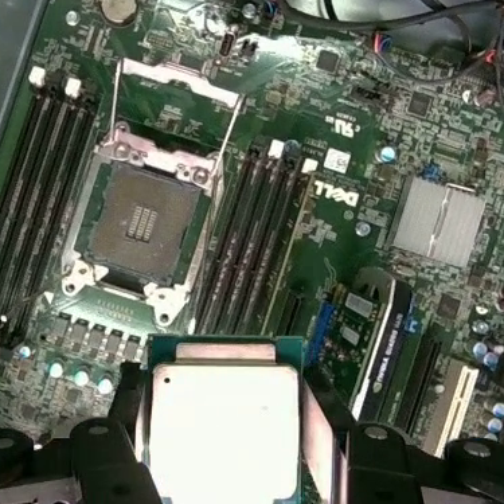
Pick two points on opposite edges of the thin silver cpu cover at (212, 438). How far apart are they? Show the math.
Real size ≈ 4.1 cm
Opposite edges: (149, 438), (299, 438)
Size in the image = 299 - 149 = 150 px
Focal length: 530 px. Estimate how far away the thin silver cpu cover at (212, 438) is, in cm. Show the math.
Depth = focal length × real size / size in the image = 530 × 4.1 / 150 = 14.5 cm
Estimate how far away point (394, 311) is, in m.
0.234
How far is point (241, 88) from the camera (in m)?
0.304
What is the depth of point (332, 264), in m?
0.304
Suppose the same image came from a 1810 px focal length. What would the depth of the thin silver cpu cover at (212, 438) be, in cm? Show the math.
Depth = focal length × real size / size in the image = 1810 × 4.1 / 150 = 49.5 cm
